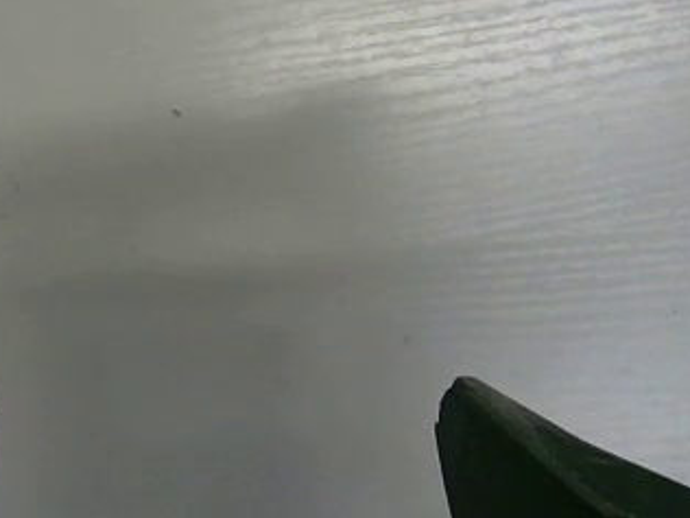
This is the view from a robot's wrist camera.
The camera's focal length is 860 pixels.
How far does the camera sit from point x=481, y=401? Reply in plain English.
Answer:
Along the camera's viewing axis, point x=481, y=401 is 13.1 cm out.
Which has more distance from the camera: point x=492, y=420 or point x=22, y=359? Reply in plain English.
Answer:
Between point x=22, y=359 and point x=492, y=420, the more distant from the lens is point x=22, y=359.
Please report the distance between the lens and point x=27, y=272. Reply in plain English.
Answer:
From the viewpoint of this photo, point x=27, y=272 is 22.5 cm away.
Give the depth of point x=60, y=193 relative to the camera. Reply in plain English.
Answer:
Point x=60, y=193 appears at a camera distance of 22.2 cm.
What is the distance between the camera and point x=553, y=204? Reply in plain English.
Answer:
The depth of point x=553, y=204 is 22.7 cm.
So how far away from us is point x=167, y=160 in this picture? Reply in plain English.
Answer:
The camera sees point x=167, y=160 at a depth of 22.2 cm.
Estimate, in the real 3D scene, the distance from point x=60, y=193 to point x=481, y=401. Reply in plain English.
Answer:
Taking depth into account, point x=60, y=193 and point x=481, y=401 are 13.8 cm apart.
